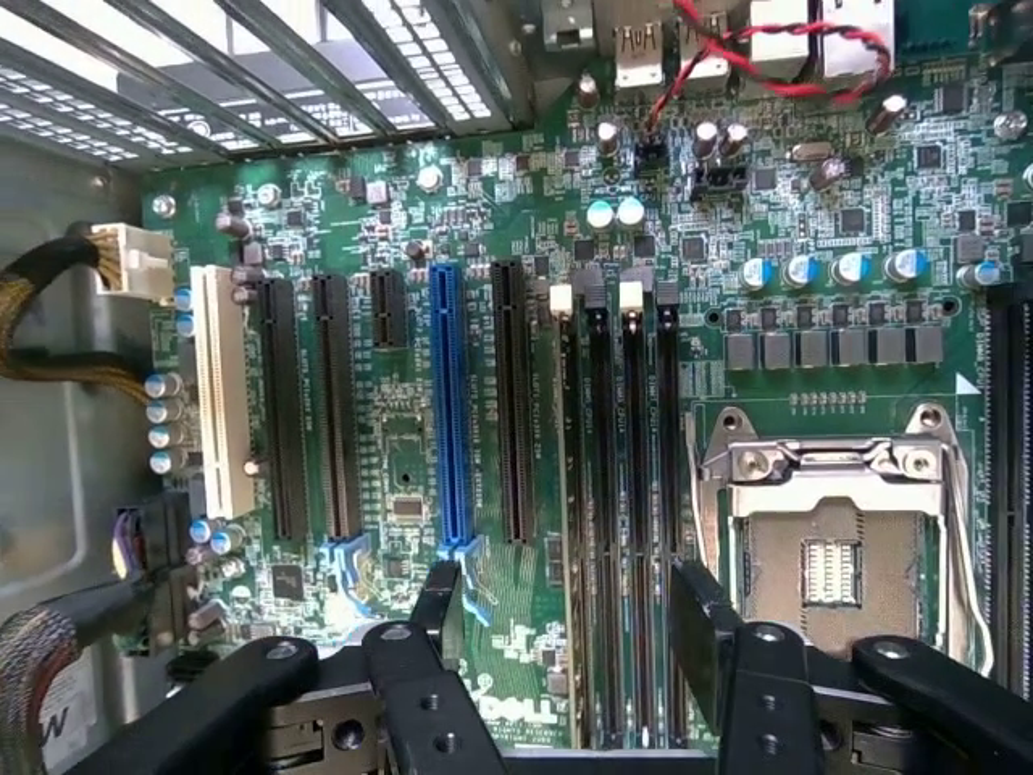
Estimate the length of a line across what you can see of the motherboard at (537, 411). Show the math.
Actual span: about 27.1 cm
Opposite edges: (155, 424), (990, 397)
Span in pixels = sqrt((990 - 155)^2 + (424 - 397)^2) = 835 px
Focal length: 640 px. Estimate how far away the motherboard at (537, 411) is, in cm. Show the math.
Depth = focal length * actual span / span in pixels = 640 * 27.1 / 835 = 20.8 cm
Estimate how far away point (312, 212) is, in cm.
21.7
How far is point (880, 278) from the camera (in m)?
0.185
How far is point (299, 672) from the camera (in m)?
0.092
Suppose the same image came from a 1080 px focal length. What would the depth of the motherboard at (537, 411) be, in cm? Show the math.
Depth = focal length * actual span / span in pixels = 1080 * 27.1 / 835 = 35.1 cm
